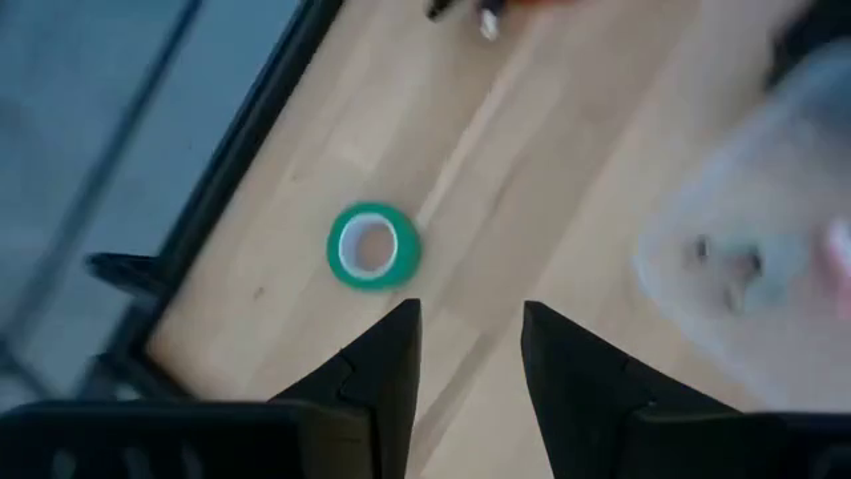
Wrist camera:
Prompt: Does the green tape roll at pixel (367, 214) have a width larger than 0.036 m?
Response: Yes

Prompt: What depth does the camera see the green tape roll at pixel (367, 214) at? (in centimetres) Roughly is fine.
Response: Approximately 29 cm

